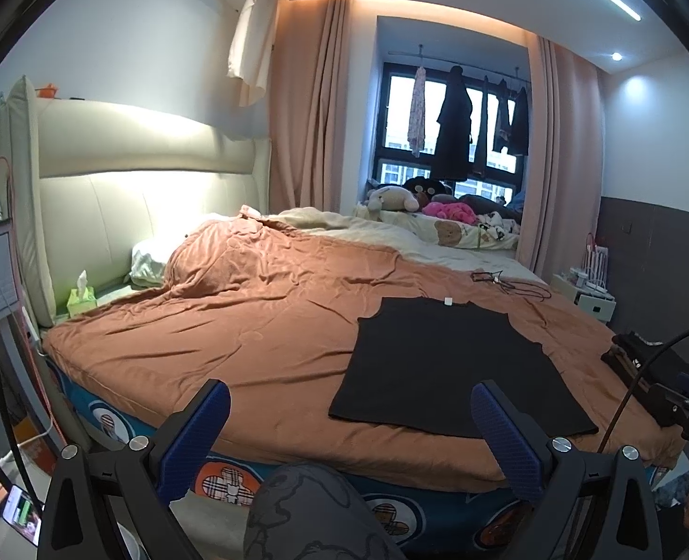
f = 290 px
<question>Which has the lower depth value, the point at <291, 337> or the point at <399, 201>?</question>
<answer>Pretty sure it's the point at <291, 337>.</answer>
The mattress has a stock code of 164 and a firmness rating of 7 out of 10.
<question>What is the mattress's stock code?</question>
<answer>The mattress's stock code is 164.</answer>
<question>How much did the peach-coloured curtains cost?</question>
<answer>I can't tell what the curtains cost from the photo.</answer>
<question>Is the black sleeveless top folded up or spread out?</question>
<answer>It is spread out flat on the bed.</answer>
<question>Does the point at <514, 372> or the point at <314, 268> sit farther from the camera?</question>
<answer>The point at <314, 268> is farther.</answer>
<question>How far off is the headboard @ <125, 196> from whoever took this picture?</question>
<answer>The depth is 733 mm.</answer>
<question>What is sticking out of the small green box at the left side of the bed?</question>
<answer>A white tissue</answer>
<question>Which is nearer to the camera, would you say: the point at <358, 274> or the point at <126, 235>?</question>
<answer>the point at <126, 235></answer>
